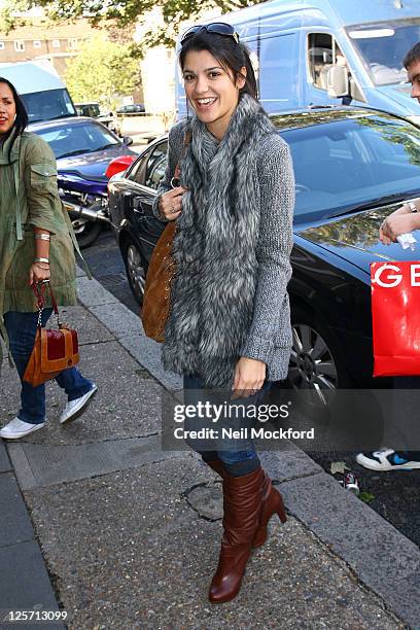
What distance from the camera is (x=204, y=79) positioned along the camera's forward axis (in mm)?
2277

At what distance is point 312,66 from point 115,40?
5605cm

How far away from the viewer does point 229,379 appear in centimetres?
243

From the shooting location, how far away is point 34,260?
365cm

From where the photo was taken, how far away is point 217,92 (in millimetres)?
2275

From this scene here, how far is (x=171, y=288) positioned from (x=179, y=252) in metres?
0.15

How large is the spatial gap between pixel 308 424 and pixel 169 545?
135 cm

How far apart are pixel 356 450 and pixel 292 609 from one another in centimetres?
133

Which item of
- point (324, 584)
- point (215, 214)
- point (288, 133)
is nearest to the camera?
point (215, 214)

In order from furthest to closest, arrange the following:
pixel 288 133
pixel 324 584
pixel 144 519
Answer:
1. pixel 288 133
2. pixel 144 519
3. pixel 324 584

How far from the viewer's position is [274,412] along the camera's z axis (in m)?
4.33

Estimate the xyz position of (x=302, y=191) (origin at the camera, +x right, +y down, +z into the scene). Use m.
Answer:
(0.56, -0.74, 4.48)

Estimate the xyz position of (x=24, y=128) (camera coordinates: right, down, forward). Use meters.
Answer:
(-0.88, -0.89, 3.53)

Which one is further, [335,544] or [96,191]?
[96,191]

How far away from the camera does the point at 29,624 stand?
263 centimetres

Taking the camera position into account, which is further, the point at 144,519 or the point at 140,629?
the point at 144,519

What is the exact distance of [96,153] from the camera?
10977 millimetres

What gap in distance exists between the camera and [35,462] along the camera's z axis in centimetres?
379

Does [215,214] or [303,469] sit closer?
[215,214]

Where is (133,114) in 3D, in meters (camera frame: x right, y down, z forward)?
(-5.15, -13.45, 50.00)

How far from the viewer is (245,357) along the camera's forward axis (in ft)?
7.57

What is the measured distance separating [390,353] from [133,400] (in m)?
1.96

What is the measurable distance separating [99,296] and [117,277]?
1231 mm
